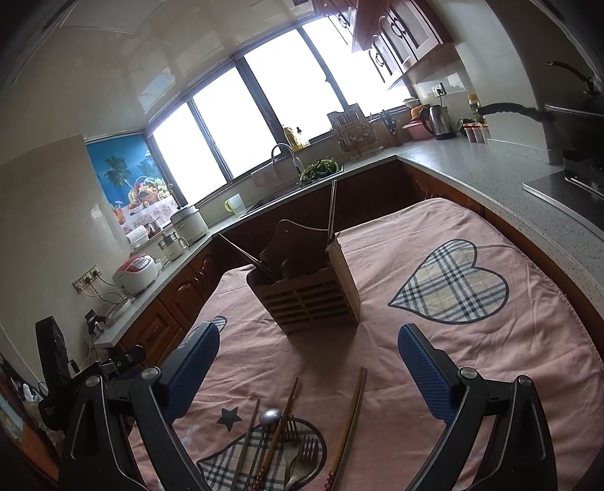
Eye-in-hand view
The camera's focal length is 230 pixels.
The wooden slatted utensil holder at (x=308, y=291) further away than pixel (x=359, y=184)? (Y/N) N
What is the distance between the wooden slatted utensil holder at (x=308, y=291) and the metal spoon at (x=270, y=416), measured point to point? ~19.5 centimetres
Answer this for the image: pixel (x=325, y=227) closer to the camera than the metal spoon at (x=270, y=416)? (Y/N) N
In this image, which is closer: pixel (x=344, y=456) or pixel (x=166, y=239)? pixel (x=344, y=456)
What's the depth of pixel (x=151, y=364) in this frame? ~89.6 centimetres
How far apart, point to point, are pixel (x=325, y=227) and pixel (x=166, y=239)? ~117.8 centimetres
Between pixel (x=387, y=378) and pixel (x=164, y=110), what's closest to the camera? pixel (x=387, y=378)
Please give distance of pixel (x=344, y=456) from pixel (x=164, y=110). ~292.9 centimetres
